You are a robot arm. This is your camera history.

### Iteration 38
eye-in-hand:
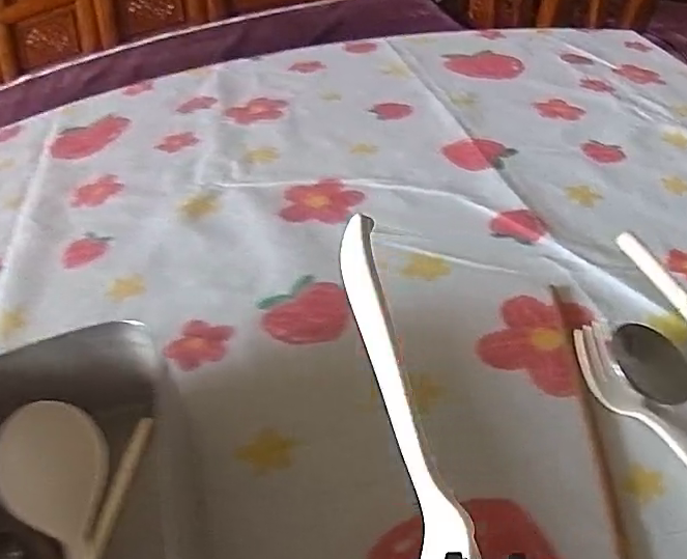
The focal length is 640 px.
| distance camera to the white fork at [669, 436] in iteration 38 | 10.1 inches |
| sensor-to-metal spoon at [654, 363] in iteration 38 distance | 11.2 inches |

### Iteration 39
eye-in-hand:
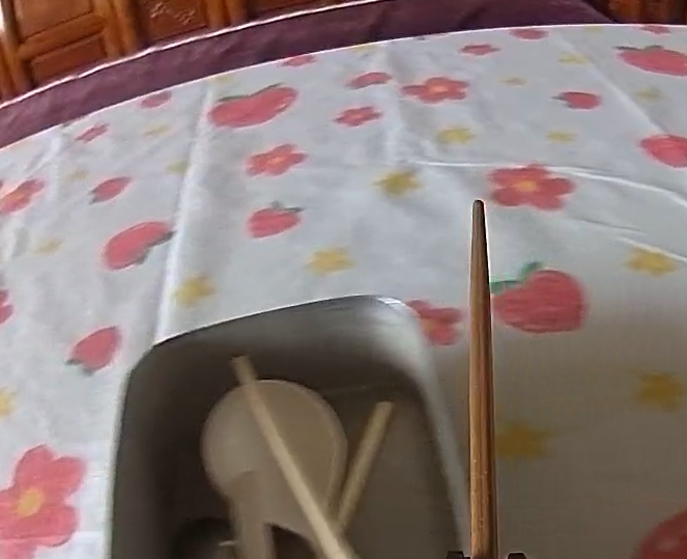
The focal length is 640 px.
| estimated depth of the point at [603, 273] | 12.9 inches |
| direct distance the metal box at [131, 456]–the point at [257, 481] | 2.0 inches |

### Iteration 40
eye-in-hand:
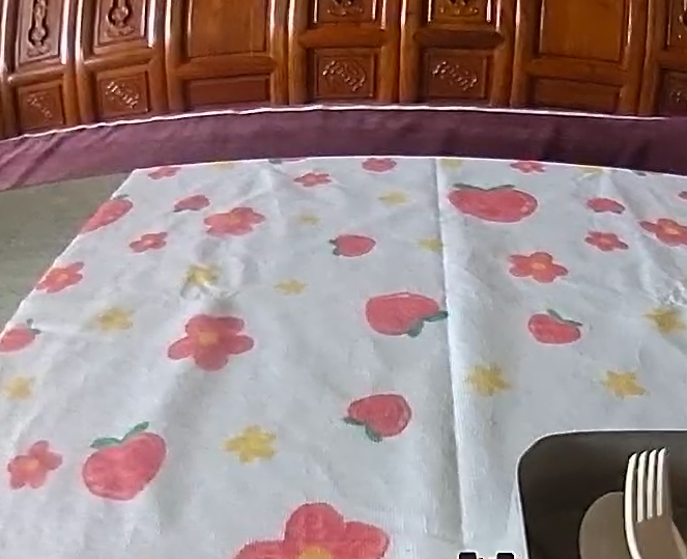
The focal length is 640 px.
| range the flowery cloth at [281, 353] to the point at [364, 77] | 38.6 inches |
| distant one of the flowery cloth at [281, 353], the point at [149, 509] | the flowery cloth at [281, 353] |
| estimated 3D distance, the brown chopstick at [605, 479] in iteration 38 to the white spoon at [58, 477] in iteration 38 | 9.5 inches |
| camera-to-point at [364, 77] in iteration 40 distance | 49.5 inches |
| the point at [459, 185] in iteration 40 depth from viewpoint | 23.7 inches |
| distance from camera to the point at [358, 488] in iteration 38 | 10.2 inches |
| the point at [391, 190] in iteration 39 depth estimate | 16.4 inches |
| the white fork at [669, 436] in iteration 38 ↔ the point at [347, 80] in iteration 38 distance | 17.7 inches |
